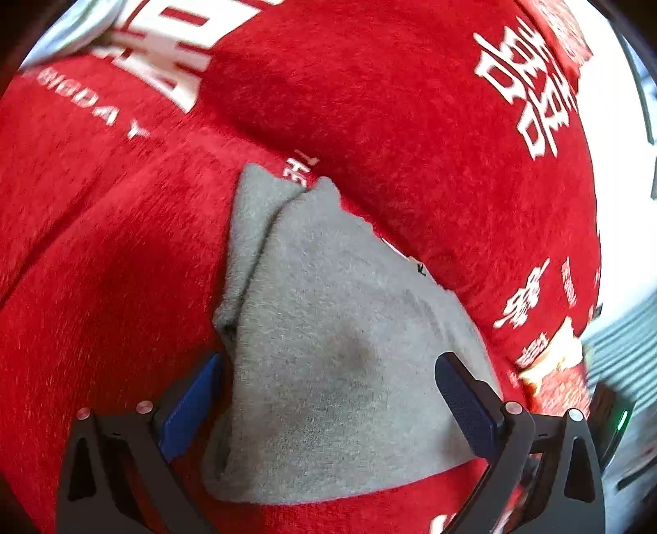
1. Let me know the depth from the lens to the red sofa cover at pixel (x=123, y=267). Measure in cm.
Around 10.5 centimeters
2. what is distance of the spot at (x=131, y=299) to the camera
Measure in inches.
Around 3.9 inches
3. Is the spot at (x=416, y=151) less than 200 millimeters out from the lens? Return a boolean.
False
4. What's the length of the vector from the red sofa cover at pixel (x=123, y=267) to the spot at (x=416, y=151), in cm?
Around 31.2 centimeters
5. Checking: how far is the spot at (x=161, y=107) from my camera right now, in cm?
Around 19.8 centimeters
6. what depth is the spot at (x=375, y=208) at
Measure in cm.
Around 34.1 centimeters
